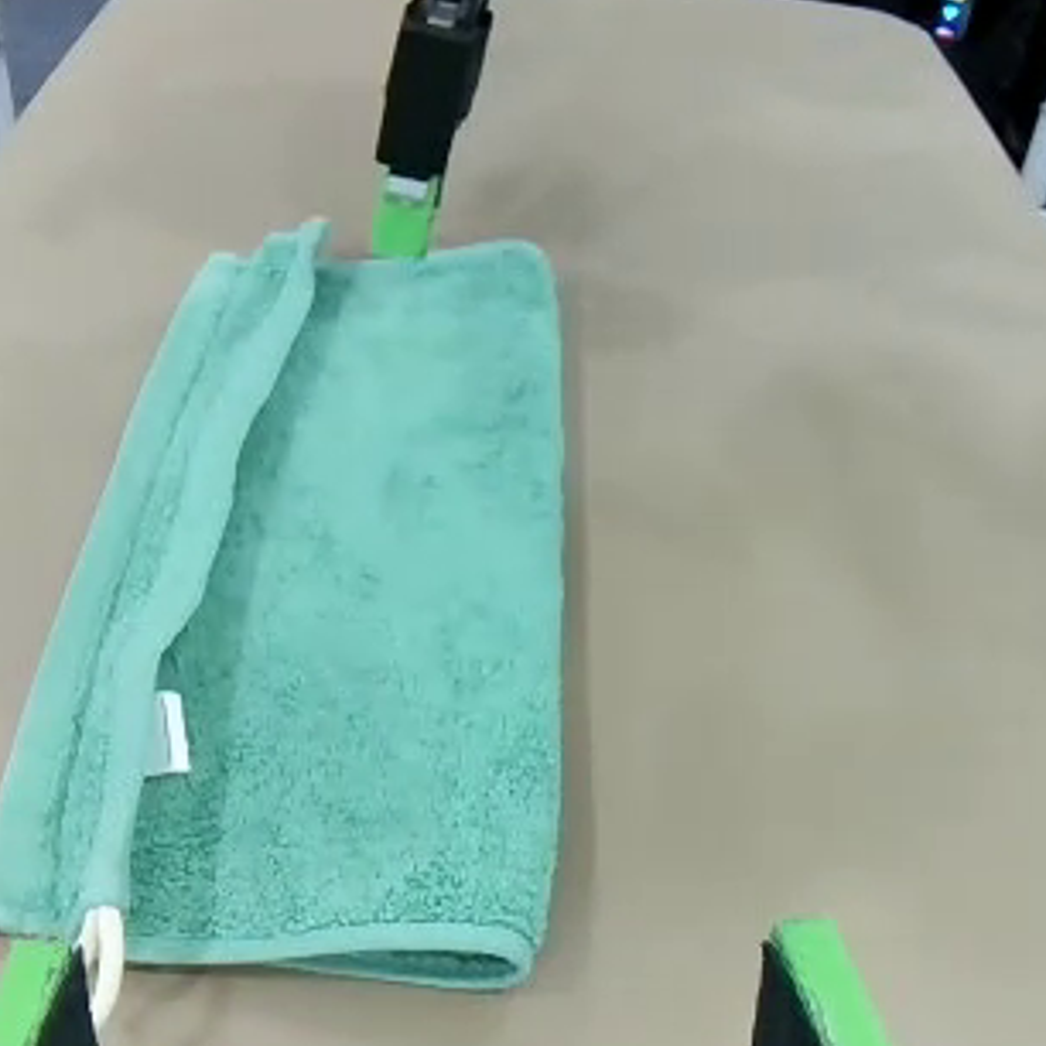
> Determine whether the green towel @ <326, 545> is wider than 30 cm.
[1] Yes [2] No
2
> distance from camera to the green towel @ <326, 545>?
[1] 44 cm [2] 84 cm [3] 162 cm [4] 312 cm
1
